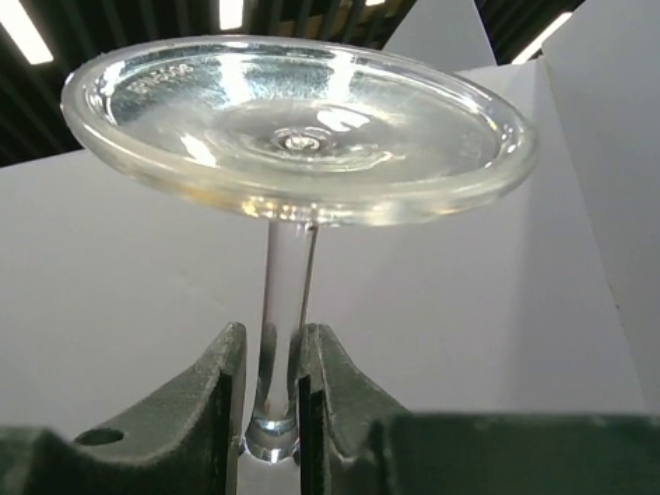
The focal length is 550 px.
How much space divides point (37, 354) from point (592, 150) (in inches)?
35.23

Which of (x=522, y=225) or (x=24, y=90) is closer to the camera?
(x=522, y=225)

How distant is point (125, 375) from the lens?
0.78 m

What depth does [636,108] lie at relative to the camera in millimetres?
790

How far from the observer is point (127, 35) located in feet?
8.83

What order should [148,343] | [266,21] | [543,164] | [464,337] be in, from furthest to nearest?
1. [266,21]
2. [543,164]
3. [464,337]
4. [148,343]

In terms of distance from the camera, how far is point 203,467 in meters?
0.06

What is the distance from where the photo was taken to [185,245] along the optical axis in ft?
2.69

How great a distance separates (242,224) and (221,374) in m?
0.75

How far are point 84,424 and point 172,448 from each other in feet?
2.62

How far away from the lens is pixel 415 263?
0.86 meters

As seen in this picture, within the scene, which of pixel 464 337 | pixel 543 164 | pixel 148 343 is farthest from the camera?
pixel 543 164

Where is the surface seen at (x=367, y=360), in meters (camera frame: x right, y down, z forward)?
(0.055, 0.171, 0.829)

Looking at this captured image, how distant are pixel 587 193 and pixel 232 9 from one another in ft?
7.17

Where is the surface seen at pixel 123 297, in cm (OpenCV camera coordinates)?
(-30.4, 7.3, 79.5)

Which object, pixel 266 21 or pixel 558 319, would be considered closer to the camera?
pixel 558 319

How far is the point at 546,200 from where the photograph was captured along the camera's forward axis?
911 millimetres

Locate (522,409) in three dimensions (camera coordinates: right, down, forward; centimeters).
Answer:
(29.7, 25.0, 85.0)

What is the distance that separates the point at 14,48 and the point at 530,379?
260.6 centimetres

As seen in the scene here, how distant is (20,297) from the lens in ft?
2.54

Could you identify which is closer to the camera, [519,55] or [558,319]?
[558,319]

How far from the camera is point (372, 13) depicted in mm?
3074

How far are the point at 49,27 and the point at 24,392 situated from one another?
225.2cm
